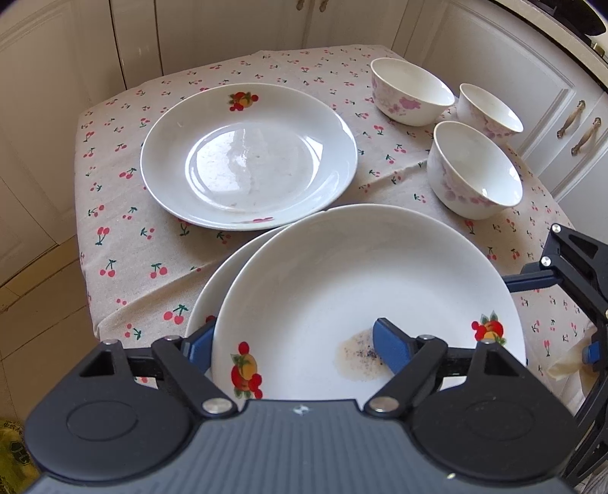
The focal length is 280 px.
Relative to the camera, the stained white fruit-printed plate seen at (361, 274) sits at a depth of 171mm.
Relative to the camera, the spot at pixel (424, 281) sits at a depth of 174mm.
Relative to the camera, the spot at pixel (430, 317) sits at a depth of 164mm.
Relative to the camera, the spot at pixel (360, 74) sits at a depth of 364mm.
